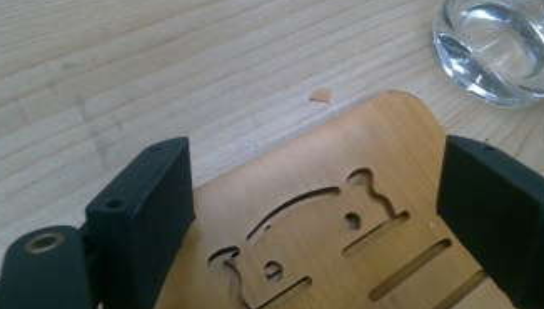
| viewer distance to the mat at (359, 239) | 12 cm |
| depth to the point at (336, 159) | 13 cm |
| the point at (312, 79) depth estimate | 15 cm |
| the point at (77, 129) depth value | 13 cm |
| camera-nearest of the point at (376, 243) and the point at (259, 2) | the point at (376, 243) |
